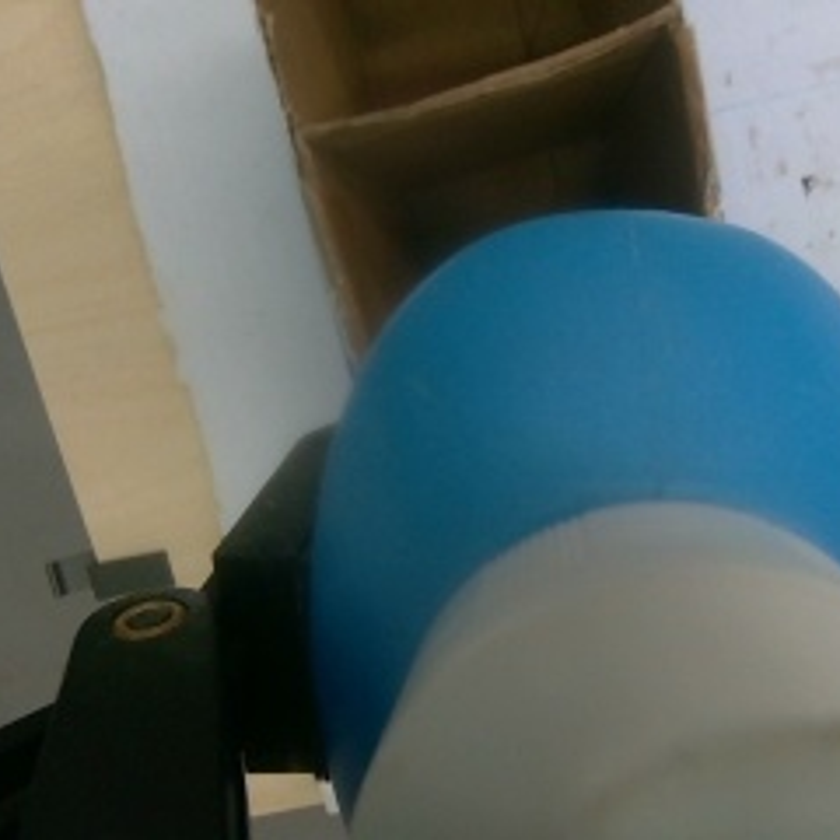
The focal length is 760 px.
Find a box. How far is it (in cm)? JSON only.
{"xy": [505, 78], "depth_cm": 18.2}
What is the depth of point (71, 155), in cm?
36.5
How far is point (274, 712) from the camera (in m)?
0.09
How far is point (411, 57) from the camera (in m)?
0.34
